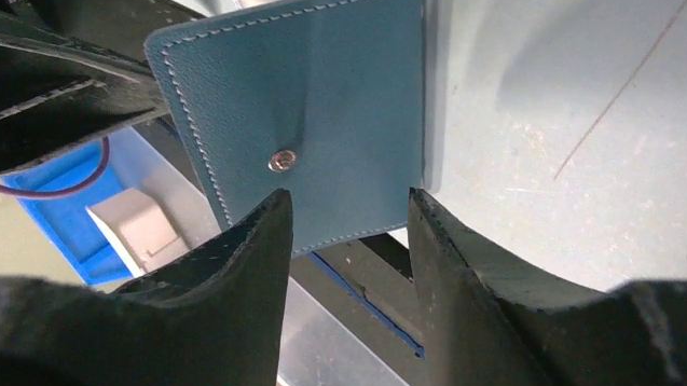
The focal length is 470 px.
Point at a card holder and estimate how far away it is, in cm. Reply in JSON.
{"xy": [288, 76], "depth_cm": 13.8}
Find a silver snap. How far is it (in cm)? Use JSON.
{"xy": [282, 162], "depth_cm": 15.4}
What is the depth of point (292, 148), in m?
0.153
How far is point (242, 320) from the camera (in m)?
0.075
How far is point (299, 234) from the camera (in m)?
0.174
